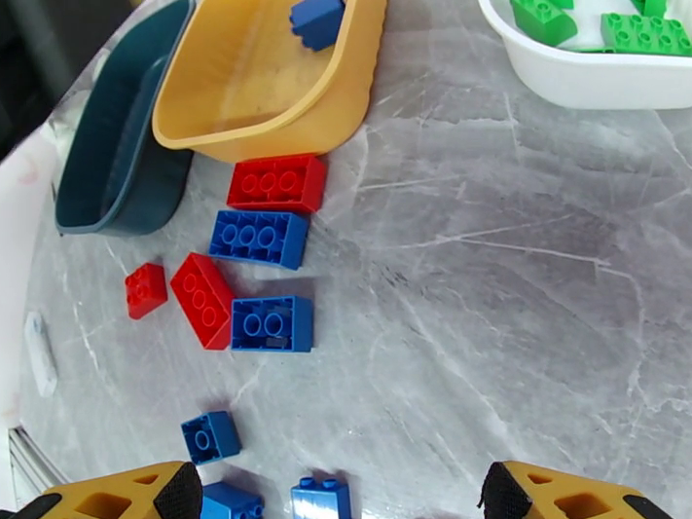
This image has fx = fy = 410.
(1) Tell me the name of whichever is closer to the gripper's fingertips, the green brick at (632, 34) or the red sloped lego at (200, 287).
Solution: the red sloped lego
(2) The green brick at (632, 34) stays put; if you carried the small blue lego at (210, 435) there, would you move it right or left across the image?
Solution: right
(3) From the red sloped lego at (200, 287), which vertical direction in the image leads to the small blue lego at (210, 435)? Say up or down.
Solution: down
